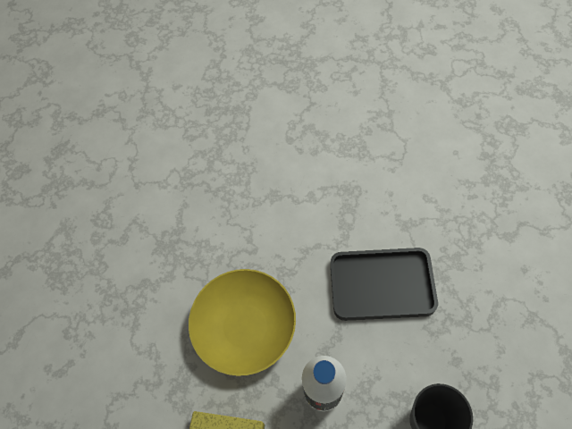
Prompt: I want to know how far the spot at 555,52 is from the tray located at 382,284.
(a) 13 inches
(b) 6 inches
(c) 27 inches
Response: (c) 27 inches

Prompt: The bowl located at 242,322 is how far from the camera?
(a) 37 inches
(b) 17 inches
Response: (a) 37 inches

Prompt: I'd like the distance from the camera to the bottle located at 323,382.
(a) 14 inches
(b) 28 inches
(c) 3 inches
(d) 7 inches
Response: (b) 28 inches

Prompt: How far into the scene is the spot at 458,4, counting from the camera?
(a) 49 inches
(b) 90 inches
Response: (a) 49 inches

Prompt: Say the depth of the tray located at 382,284.
(a) 37 inches
(b) 61 inches
Response: (a) 37 inches

Prompt: What's the distance to the spot at 110,309 from the camera position?
(a) 38 inches
(b) 23 inches
Response: (a) 38 inches

Prompt: Hey, which is nearer the camera, the spot at 526,305 or the spot at 555,52?
(a) the spot at 555,52
(b) the spot at 526,305
Response: (b) the spot at 526,305

Prompt: What is the range offset of the spot at 466,22 behind the spot at 315,355?
(a) 13 inches
(b) 23 inches
Response: (a) 13 inches

